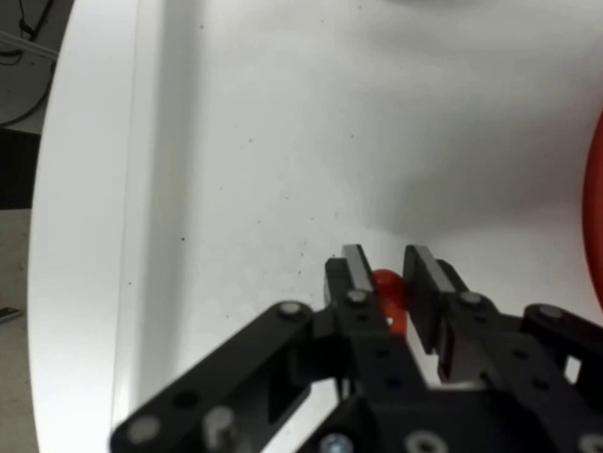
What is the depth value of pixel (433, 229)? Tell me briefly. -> About 204 mm from the camera.
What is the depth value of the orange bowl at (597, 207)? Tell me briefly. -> About 174 mm from the camera.
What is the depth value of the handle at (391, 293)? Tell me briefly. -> About 165 mm from the camera.
